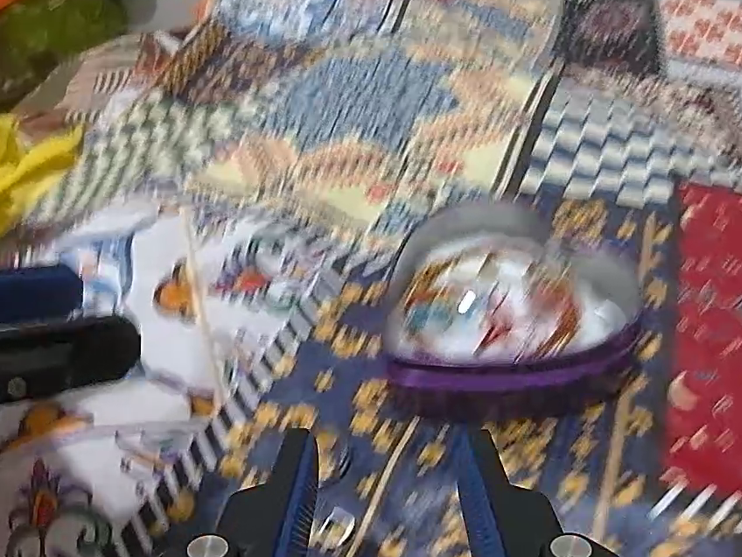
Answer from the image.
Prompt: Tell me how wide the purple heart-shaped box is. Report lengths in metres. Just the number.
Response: 0.090

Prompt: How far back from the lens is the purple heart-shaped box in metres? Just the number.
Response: 0.167

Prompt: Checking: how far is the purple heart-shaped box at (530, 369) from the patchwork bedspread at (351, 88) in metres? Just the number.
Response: 0.256

